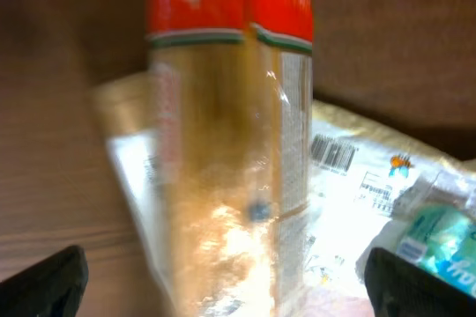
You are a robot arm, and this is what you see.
Question: How far is it, along the gripper's heading, from the fingertips to the green packet near [449, 246], in millimetres? Roughly is fine.
Answer: 56 mm

Question: How far left or right should I steer the arm to line up with the green packet near [449, 246], in millimetres? Roughly is fine.
Answer: Right: 129 mm

